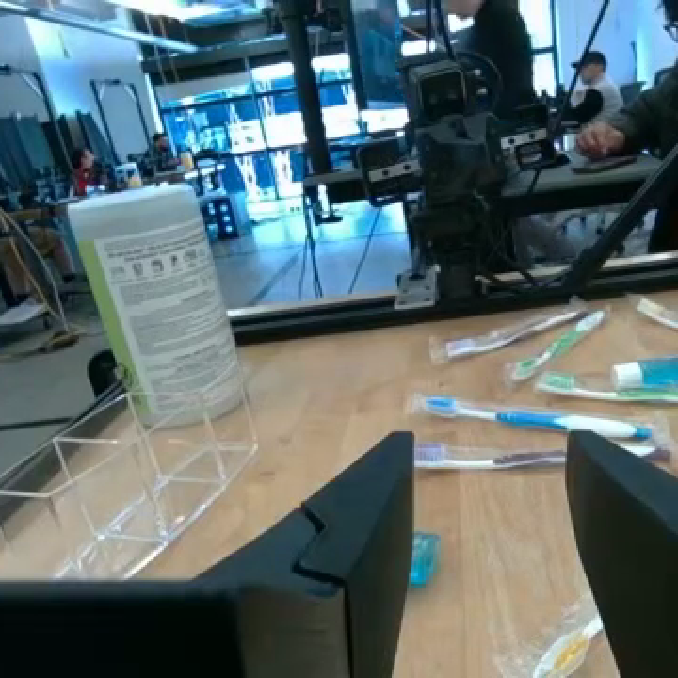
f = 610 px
**To make space for a caption beside the green-bristled toothbrush located at [565, 385], away from the white bottle located at [138, 226], should the image be padded on the right or left edge?**
right

**Hit the green-bristled toothbrush located at [565, 385] sideways toward the nearest side edge of the frame. Which way is that, left or right?**
right

